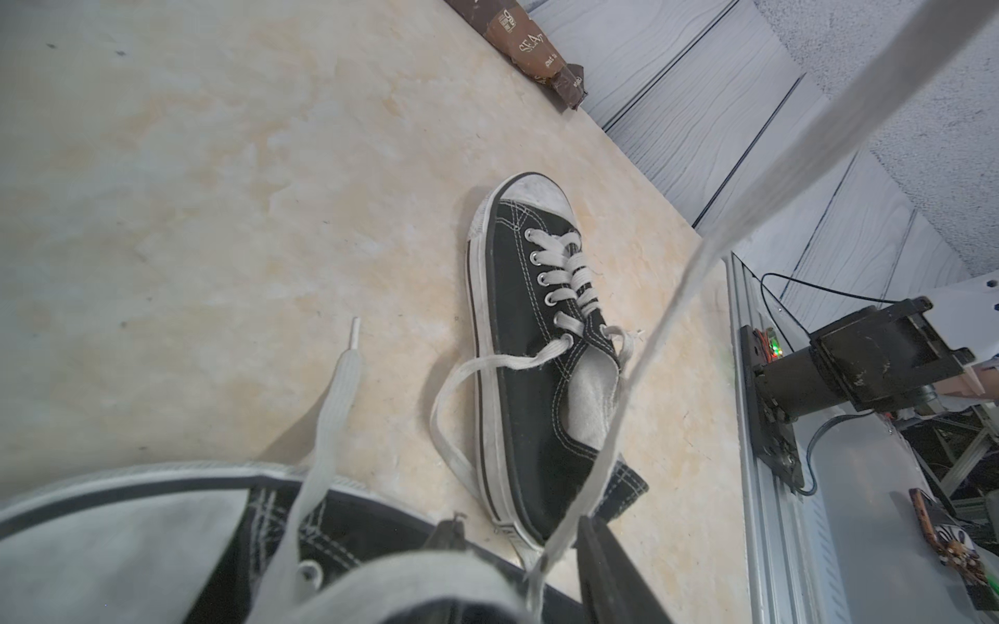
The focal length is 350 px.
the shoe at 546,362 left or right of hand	Right
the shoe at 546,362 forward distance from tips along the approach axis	4.2 in
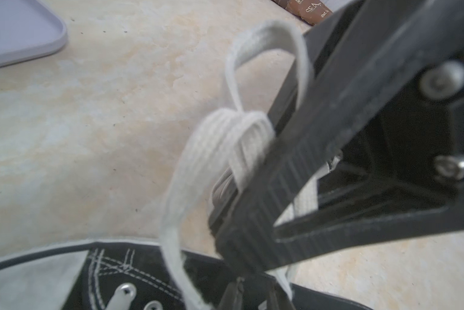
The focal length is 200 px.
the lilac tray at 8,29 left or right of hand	Left
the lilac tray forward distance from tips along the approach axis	6.4 in
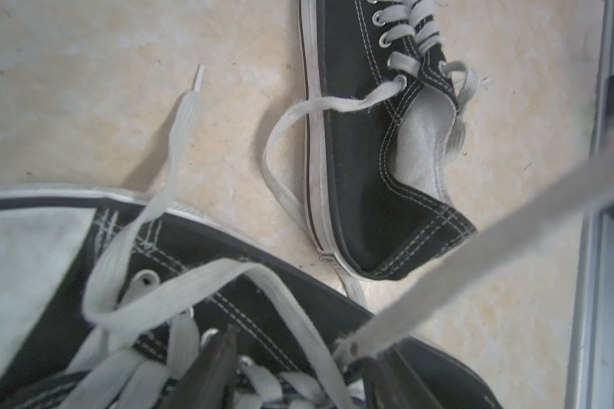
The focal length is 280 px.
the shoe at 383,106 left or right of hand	Right
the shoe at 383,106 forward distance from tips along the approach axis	3.9 in
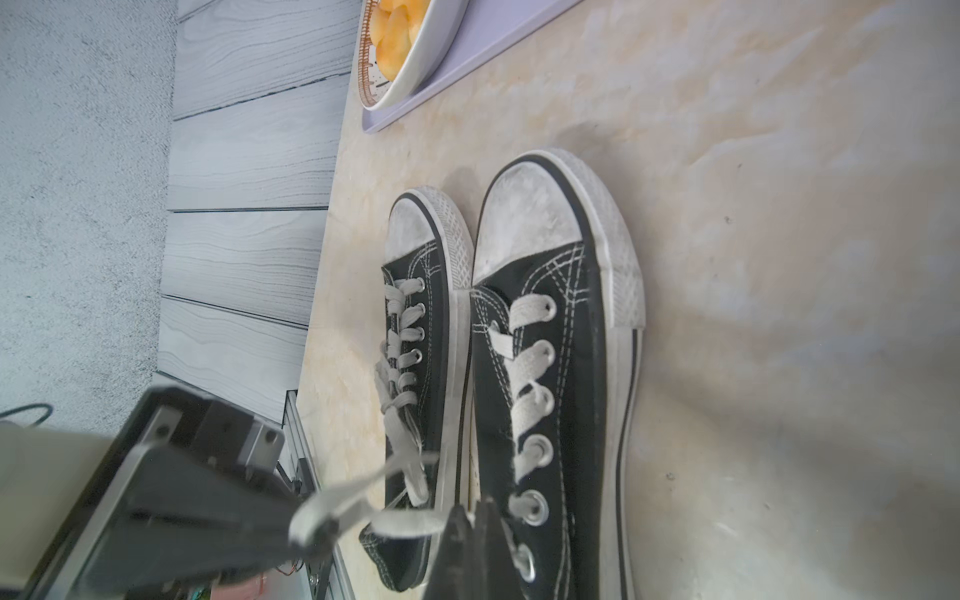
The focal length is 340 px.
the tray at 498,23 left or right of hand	Right
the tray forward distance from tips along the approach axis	8.5 in
